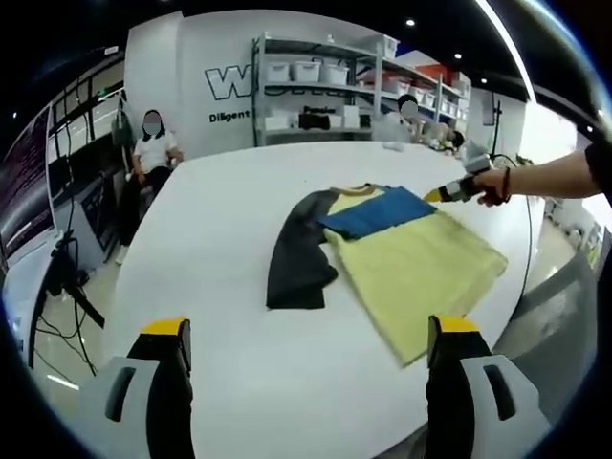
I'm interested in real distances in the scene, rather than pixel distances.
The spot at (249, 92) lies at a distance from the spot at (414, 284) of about 2.713 metres.
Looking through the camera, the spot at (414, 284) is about 0.263 metres away.
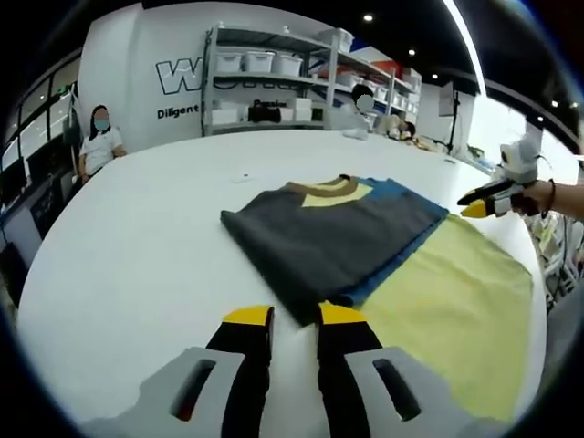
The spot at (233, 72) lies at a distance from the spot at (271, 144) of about 1.506 metres.
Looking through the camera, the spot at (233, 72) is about 1.400 metres away.
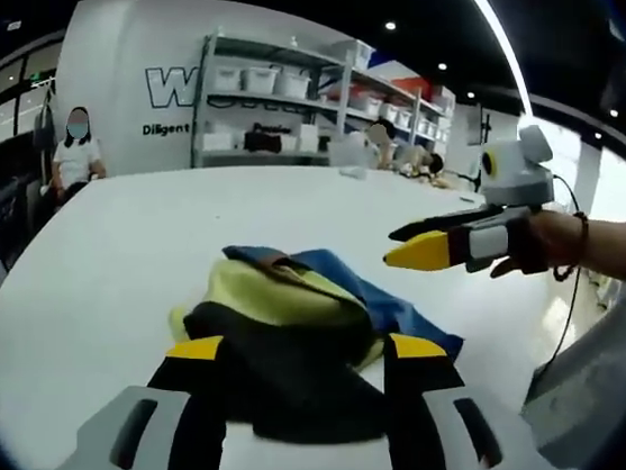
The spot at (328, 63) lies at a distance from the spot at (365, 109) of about 0.763 metres.
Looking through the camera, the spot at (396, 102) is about 3.526 metres away.
